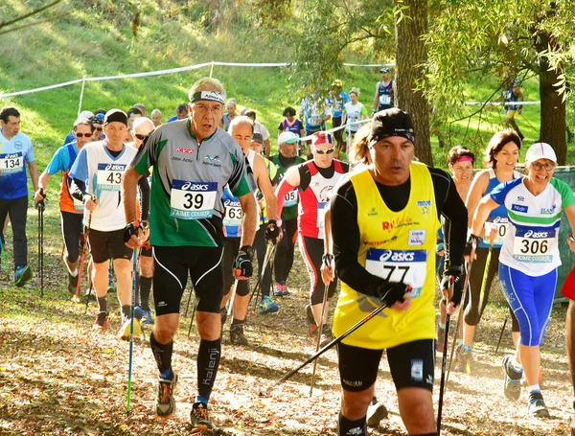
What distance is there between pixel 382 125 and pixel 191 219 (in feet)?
10.1

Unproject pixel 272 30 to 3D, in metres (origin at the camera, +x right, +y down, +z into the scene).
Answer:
(-0.40, -5.04, 42.45)

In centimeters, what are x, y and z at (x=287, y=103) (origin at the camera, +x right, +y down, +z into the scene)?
(2, -384, 5321)

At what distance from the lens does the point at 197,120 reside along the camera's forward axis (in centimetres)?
1087

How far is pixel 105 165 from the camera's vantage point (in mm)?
16593

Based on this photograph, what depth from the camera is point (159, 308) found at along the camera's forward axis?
1077 cm

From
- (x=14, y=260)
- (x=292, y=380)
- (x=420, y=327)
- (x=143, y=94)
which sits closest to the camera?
(x=420, y=327)

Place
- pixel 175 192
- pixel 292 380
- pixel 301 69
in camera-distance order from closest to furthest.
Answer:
pixel 175 192
pixel 292 380
pixel 301 69

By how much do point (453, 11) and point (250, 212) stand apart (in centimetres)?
741

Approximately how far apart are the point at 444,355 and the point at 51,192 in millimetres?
29383

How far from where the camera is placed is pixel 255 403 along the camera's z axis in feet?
41.6

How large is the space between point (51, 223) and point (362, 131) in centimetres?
2377

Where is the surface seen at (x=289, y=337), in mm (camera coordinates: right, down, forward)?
(28, 1386, 18303)

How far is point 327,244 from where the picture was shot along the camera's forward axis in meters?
11.7

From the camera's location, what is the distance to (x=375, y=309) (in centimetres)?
804

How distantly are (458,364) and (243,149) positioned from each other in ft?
9.91

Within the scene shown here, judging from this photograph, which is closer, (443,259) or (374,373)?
(374,373)

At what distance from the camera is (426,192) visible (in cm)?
808

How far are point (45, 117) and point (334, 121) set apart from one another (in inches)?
330

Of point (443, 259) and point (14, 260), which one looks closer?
point (443, 259)

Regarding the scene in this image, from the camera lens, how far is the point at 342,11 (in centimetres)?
3652

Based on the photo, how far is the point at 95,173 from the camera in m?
16.6
